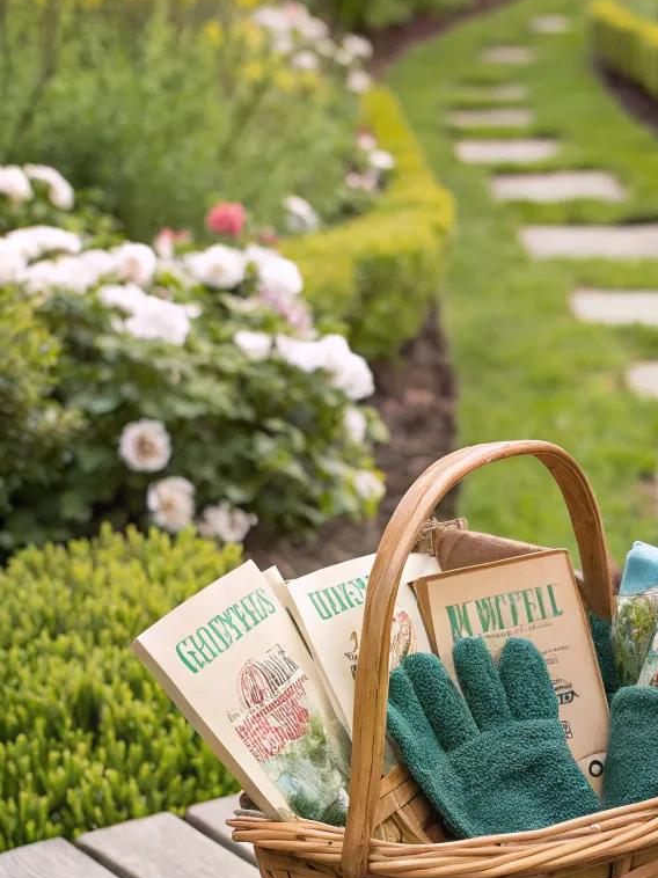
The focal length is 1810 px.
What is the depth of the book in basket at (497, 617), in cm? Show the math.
Edges: (530, 552), (597, 791)
Real size ≈ 25.1 cm
Size in pixels = sqrt((597 - 530)^2 + (791 - 552)^2) = 248 px
Depth = focal length * real size / size in pixels = 1810 * 25.1 / 248 = 183.2 cm
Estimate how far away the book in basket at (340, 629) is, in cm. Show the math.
Edges: (286, 583), (351, 729)
Real size ≈ 15.5 cm
Size in pixels = sqrt((351 - 286)^2 + (729 - 583)^2) = 160 px
Depth = focal length * real size / size in pixels = 1810 * 15.5 / 160 = 175.3 cm
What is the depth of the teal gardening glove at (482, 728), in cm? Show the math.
Edges: (465, 639), (541, 829)
Real size ≈ 19.3 cm
Size in pixels = sqrt((541 - 465)^2 + (829 - 639)^2) = 205 px
Depth = focal length * real size / size in pixels = 1810 * 19.3 / 205 = 170.4 cm
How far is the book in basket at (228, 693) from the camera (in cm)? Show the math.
Edges: (184, 601), (346, 819)
Real size ≈ 24.8 cm
Size in pixels = sqrt((346 - 184)^2 + (819 - 601)^2) = 272 px
Depth = focal length * real size / size in pixels = 1810 * 24.8 / 272 = 165.0 cm
